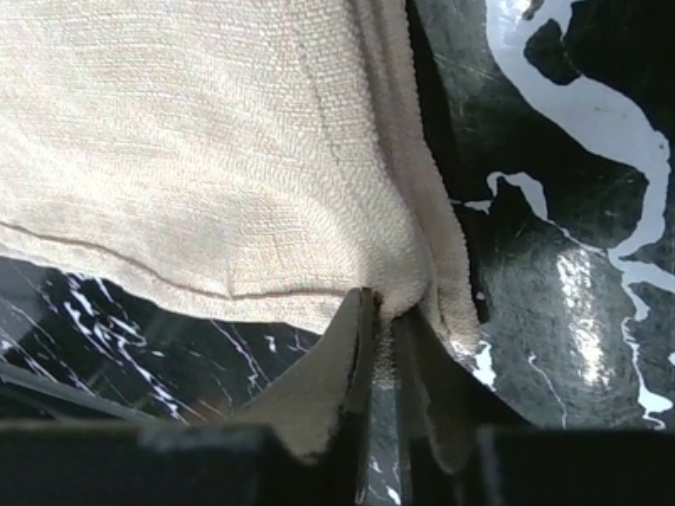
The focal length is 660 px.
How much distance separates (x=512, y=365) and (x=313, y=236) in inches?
2.18

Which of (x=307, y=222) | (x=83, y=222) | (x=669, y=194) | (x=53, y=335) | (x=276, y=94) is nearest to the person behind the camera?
(x=669, y=194)

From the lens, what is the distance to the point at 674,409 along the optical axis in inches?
5.31

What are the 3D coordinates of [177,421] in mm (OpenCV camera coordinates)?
(-74, 79, 319)

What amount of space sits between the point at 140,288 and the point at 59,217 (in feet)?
0.11

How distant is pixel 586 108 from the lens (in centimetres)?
9.7

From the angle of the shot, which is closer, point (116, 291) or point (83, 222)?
point (83, 222)

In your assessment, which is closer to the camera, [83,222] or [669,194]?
[669,194]

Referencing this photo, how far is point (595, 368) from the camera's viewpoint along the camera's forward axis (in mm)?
139

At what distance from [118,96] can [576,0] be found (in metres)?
0.10

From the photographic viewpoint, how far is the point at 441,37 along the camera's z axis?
10.2cm

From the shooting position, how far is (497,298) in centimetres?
13.9

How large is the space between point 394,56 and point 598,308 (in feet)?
0.21

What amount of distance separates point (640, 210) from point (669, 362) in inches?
1.52

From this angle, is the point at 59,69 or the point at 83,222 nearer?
the point at 59,69

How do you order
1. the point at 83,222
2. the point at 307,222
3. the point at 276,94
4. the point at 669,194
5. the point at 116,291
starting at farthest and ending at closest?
the point at 116,291 > the point at 83,222 > the point at 307,222 > the point at 276,94 > the point at 669,194

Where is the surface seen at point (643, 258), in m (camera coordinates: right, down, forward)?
(0.054, 0.001, 0.111)

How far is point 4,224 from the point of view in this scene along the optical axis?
23.6 centimetres

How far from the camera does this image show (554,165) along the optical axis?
108 mm

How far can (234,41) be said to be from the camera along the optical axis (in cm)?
12.1

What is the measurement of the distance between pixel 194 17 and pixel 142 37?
0.02m

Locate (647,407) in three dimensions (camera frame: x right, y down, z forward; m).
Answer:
(0.067, 0.034, 0.139)

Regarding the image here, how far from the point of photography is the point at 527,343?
145 millimetres
